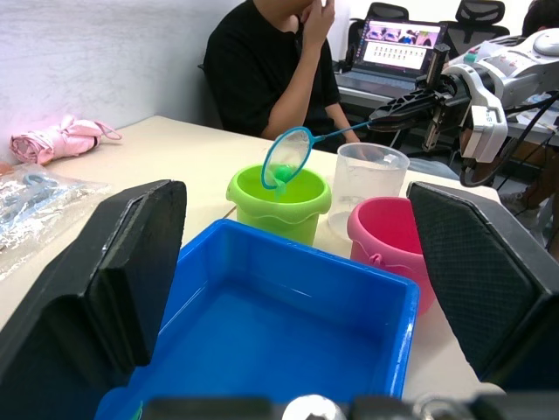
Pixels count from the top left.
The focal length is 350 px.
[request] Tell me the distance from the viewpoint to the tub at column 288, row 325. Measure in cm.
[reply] 32.8 centimetres
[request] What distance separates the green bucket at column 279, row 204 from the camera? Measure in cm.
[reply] 35.2 centimetres
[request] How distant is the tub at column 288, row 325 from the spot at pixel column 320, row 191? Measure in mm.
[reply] 161 millimetres
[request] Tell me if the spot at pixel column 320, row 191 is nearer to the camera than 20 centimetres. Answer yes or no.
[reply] no
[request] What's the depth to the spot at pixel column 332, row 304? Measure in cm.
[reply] 31.8 centimetres
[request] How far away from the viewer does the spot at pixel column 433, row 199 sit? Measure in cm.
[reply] 8.7 centimetres
